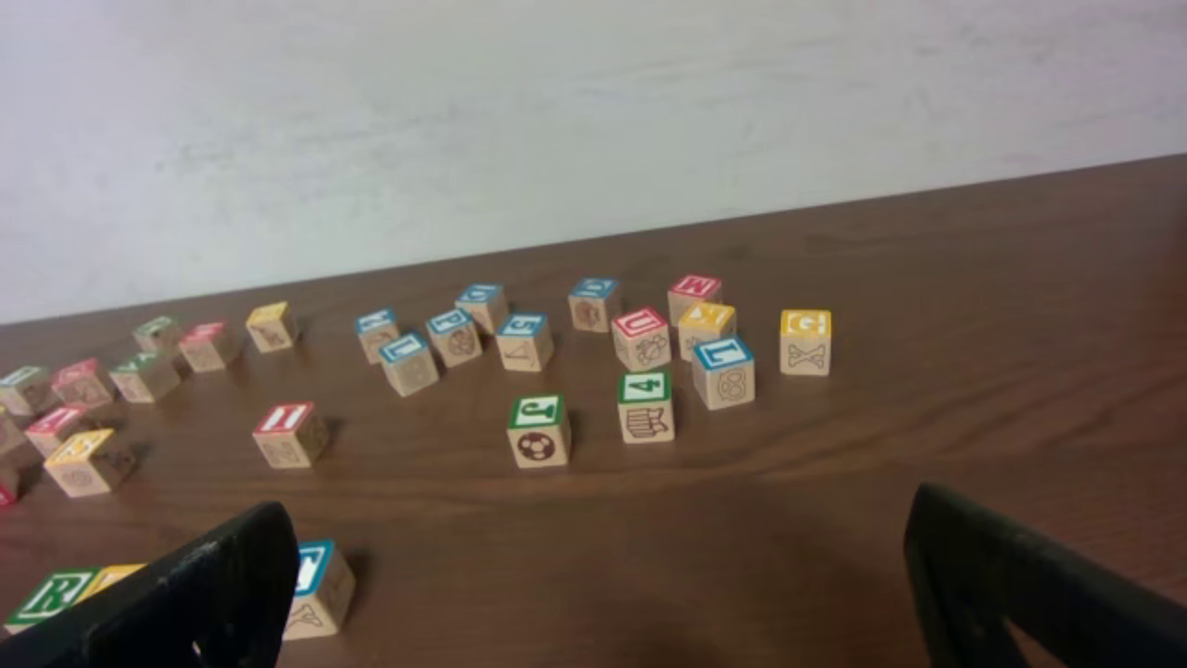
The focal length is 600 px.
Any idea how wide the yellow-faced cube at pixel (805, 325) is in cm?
3 cm
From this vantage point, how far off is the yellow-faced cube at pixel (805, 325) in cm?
38 cm
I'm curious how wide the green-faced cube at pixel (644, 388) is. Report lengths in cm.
3 cm
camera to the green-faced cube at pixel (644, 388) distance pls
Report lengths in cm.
35 cm
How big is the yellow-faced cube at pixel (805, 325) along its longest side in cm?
4 cm
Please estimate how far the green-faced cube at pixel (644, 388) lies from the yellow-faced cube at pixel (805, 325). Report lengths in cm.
12 cm
